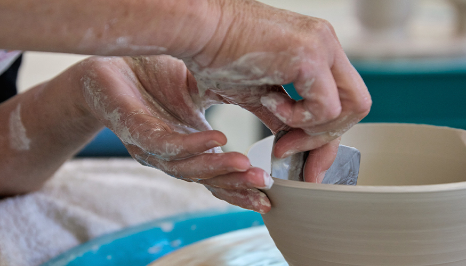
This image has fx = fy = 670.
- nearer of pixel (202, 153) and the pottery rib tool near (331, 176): pixel (202, 153)
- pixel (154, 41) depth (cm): 43.2
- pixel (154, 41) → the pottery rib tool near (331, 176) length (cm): 21.7
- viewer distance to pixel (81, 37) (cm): 41.6
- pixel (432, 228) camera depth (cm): 45.2
